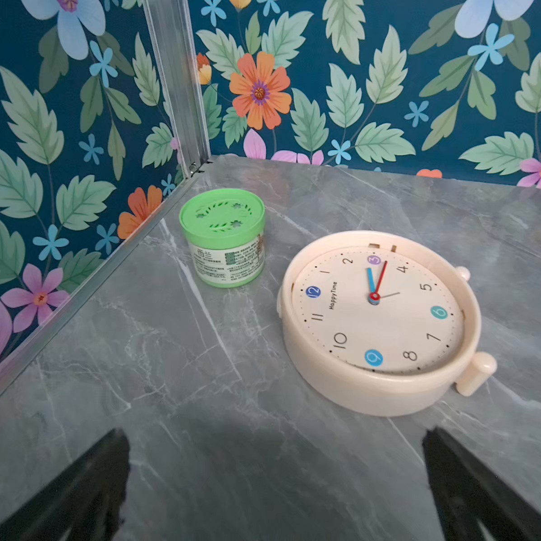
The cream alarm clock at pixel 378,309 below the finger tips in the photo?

No.

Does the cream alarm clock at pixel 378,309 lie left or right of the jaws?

To reach the cream alarm clock at pixel 378,309, the hand has to go right.

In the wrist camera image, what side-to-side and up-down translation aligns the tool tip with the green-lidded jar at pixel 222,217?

In the wrist camera view, aligning the jaws with the green-lidded jar at pixel 222,217 takes a move of 5 centimetres left and 1 centimetre up.

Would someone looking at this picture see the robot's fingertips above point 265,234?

No.

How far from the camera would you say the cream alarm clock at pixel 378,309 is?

The cream alarm clock at pixel 378,309 sits 20 centimetres from the camera.

